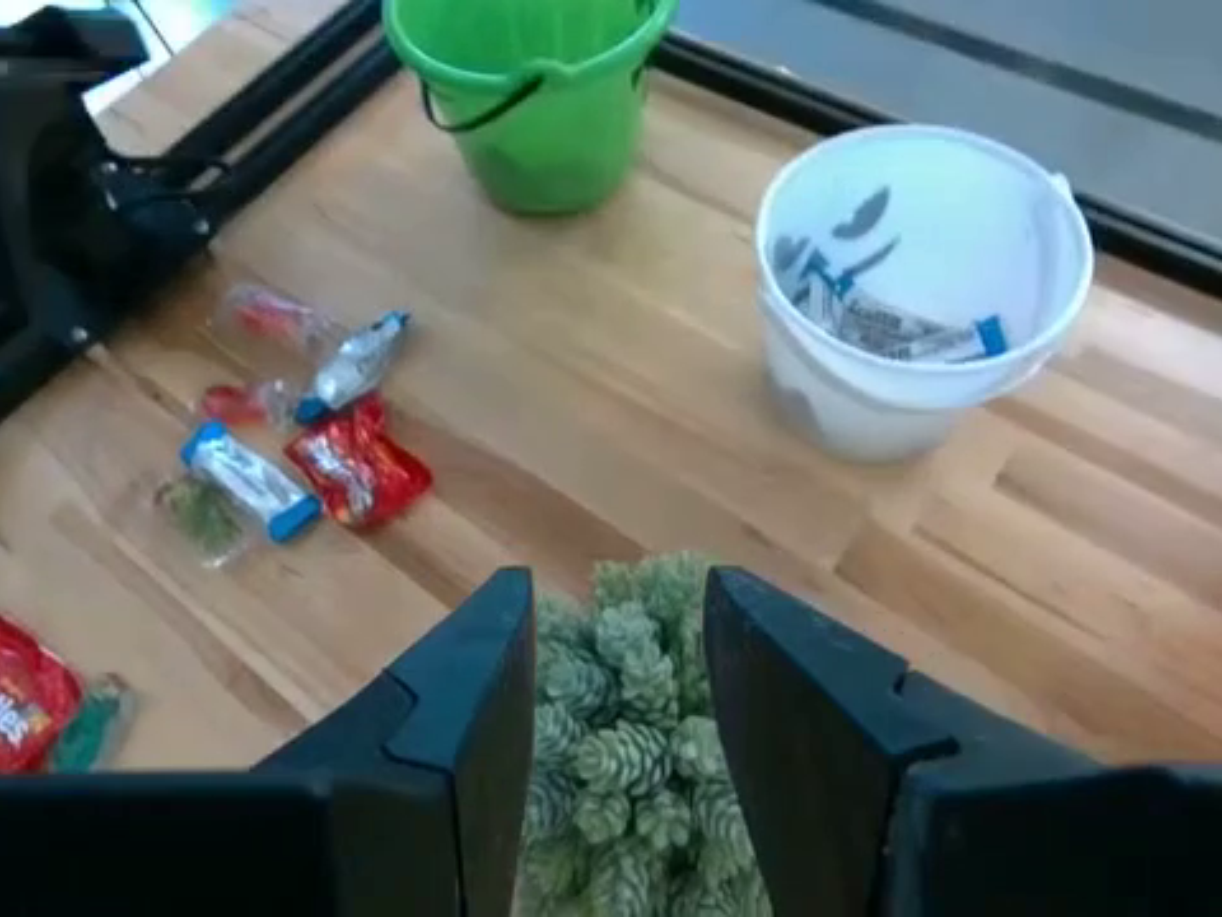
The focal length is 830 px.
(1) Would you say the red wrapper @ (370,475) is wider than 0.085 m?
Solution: no
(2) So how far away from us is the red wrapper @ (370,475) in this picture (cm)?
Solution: approx. 46.7 cm
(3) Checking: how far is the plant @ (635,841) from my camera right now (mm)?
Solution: approx. 268 mm
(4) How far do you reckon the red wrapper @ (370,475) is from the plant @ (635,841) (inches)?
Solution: approx. 10.4 in
